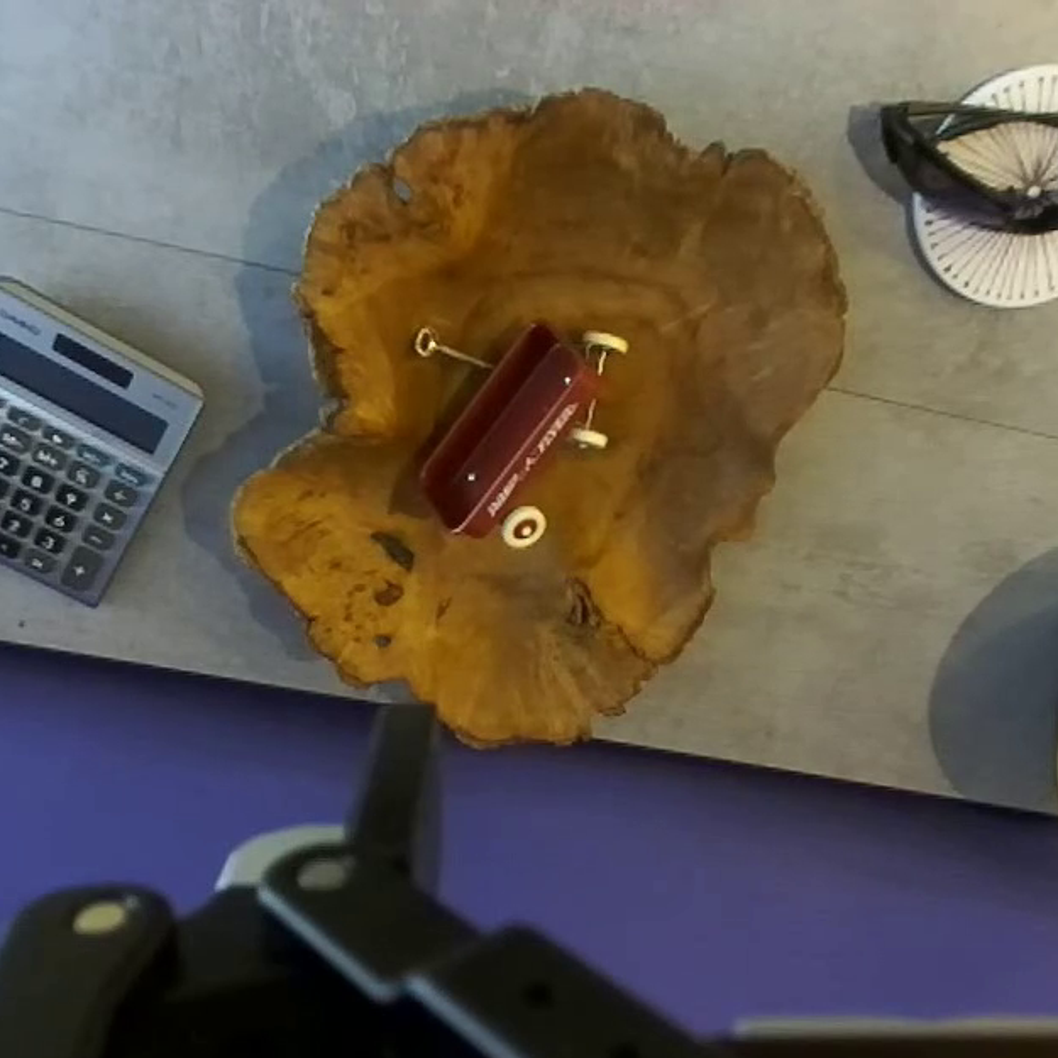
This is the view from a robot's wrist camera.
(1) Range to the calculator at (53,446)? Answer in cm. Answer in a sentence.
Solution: It's 58.5 cm away.
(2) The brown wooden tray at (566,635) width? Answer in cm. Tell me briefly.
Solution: Somewhere near 23.4 cm.
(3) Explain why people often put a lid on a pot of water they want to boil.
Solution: A lid traps heat so the water boils faster.
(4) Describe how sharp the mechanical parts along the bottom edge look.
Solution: Blurry and out of focus
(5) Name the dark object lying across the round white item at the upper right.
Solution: A pair of sunglasses
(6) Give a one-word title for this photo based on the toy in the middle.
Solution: Wagon
